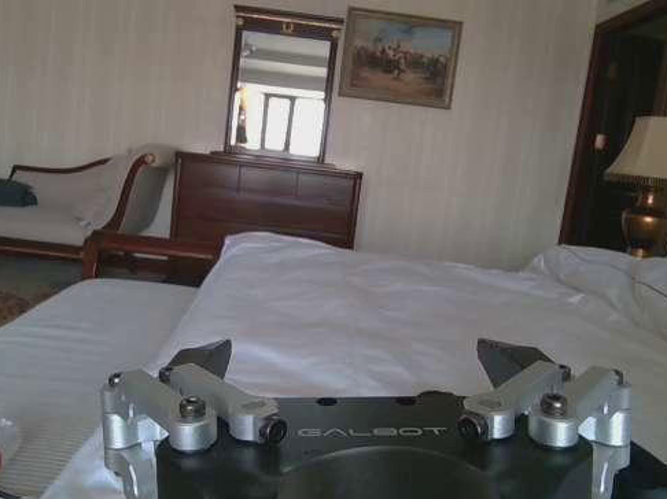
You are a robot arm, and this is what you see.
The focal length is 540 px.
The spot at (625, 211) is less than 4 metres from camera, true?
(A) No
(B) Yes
B

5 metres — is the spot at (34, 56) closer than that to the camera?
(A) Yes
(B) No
A

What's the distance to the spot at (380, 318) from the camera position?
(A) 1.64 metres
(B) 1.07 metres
B

